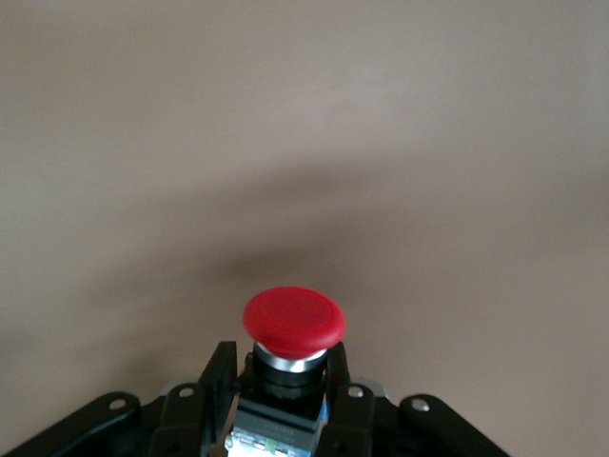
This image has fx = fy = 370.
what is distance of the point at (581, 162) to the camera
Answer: 355mm
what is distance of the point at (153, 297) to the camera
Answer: 404mm
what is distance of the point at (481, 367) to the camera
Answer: 413mm
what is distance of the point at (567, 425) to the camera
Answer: 428mm
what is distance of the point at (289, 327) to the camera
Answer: 135mm
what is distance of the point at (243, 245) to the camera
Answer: 386mm
